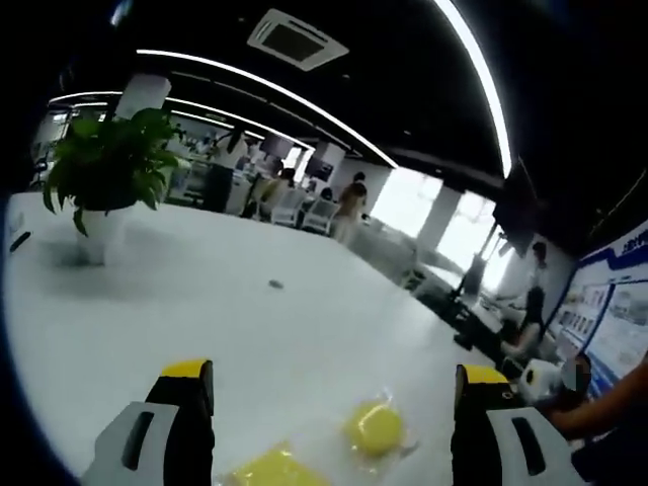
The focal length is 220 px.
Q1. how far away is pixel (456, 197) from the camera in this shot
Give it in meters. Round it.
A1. I'd estimate 4.25 m.

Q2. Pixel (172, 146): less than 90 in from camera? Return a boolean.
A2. False

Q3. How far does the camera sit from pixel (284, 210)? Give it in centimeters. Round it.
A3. Its depth is about 279 cm.

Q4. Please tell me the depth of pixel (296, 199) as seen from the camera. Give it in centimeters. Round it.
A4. Approximately 286 cm.

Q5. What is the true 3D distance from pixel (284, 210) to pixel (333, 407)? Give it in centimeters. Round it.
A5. Approximately 278 cm.

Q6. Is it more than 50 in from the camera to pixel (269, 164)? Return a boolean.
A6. True

